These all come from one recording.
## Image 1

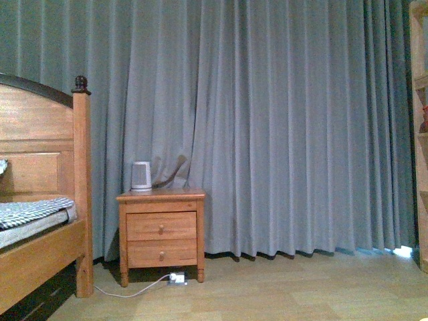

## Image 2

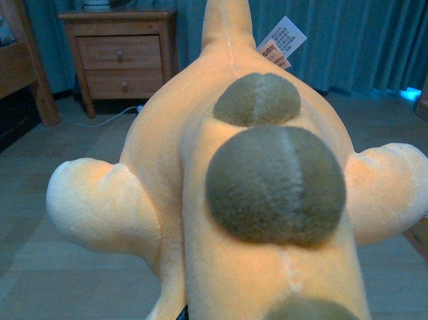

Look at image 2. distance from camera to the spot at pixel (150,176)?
0.120 m
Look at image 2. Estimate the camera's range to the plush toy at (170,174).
0.112 m
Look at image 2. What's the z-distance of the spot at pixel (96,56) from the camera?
1.378 m
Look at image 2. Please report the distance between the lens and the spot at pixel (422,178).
0.127 m
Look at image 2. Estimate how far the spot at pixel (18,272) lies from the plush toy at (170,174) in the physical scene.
0.839 m
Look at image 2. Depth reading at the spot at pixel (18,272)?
0.741 m
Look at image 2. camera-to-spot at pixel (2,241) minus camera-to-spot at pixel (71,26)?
-0.485 m
